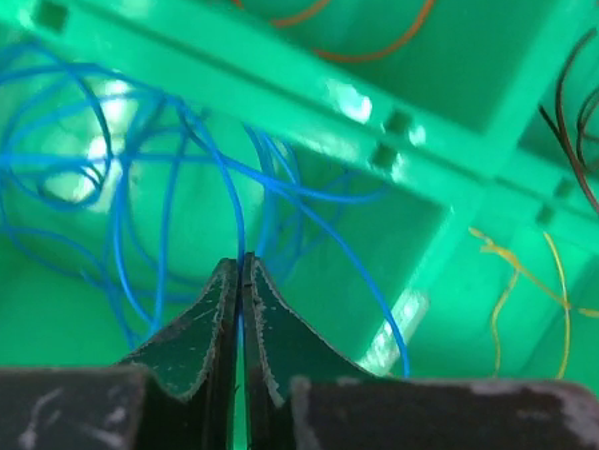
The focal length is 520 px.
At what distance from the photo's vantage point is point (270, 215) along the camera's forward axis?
0.23 m

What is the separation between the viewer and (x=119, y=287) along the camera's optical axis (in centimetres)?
22.3

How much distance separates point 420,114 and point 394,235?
0.04 meters

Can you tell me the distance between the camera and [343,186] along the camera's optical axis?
0.22m

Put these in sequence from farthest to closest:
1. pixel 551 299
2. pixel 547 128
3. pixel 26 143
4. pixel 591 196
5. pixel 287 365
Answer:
pixel 551 299
pixel 547 128
pixel 26 143
pixel 591 196
pixel 287 365

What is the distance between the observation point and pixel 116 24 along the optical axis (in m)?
0.11

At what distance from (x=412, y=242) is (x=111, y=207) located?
0.399ft

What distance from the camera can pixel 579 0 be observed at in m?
0.14

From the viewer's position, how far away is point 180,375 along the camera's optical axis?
0.07m

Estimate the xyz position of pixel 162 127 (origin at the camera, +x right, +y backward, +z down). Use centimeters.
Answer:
(-5.4, -20.0, -3.8)

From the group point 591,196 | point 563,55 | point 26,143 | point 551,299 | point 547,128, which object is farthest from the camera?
point 551,299

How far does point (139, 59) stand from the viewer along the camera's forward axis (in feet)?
0.39

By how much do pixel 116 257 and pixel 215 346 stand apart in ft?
0.44

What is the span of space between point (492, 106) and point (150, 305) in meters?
0.16

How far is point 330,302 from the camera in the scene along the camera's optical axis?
0.634ft

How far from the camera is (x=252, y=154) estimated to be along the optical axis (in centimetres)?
21.3

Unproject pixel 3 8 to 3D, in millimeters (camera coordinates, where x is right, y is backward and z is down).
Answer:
(-66, -108, -48)

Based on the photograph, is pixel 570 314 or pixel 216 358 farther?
pixel 570 314

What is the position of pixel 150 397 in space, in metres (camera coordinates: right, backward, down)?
(-0.009, -0.033, 0.011)

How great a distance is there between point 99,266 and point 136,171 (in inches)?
1.77

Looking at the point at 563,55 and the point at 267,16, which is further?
the point at 267,16

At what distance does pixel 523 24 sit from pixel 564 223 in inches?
2.52
